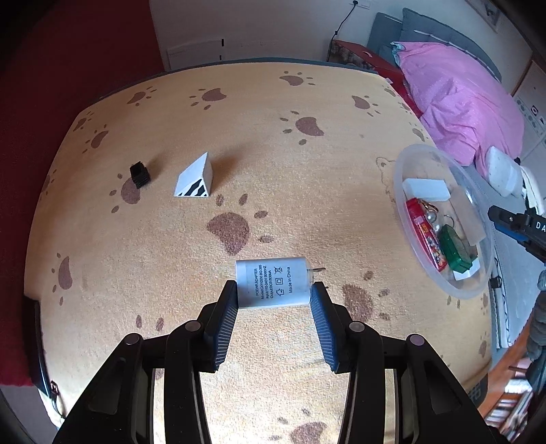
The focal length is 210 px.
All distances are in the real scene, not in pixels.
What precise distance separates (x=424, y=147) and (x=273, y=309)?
30.6cm

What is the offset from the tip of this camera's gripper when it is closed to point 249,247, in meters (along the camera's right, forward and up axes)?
(-0.023, 0.072, 0.020)

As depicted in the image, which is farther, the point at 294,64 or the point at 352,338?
the point at 294,64

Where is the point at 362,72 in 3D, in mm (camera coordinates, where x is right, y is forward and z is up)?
(214, 365, 383)

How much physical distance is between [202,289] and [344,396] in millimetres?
180

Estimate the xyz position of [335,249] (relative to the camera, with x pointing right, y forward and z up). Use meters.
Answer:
(0.063, 0.208, -0.018)

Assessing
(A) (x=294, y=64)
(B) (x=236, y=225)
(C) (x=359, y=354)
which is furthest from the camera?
(A) (x=294, y=64)

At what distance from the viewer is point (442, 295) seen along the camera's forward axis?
0.195 meters

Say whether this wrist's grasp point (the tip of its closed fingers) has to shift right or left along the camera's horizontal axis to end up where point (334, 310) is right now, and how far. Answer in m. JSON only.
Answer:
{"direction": "right", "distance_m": 0.028}

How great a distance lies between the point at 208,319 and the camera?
0.084 m

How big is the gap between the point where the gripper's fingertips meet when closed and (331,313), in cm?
5.1

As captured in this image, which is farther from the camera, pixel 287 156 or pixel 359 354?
pixel 287 156

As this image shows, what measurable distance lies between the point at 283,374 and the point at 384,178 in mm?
259

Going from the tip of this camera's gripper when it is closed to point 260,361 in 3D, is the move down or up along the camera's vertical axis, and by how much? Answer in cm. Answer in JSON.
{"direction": "down", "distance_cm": 8.4}

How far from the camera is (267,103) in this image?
279 millimetres

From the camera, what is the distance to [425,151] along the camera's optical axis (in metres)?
0.242

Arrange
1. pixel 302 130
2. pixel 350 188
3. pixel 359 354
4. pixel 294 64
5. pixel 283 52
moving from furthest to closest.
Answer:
pixel 283 52
pixel 294 64
pixel 302 130
pixel 350 188
pixel 359 354

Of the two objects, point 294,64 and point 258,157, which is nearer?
point 258,157

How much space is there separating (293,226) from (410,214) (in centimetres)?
13.7

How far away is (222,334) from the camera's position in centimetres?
8.1

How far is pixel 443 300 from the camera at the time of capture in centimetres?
19.3

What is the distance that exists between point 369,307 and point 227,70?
456mm

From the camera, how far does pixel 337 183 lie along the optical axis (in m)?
0.236

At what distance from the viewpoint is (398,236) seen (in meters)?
0.219

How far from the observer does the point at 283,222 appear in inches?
8.42

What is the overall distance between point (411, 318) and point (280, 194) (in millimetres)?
206

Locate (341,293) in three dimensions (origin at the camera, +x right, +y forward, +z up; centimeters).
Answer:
(6.6, 19.3, -6.1)
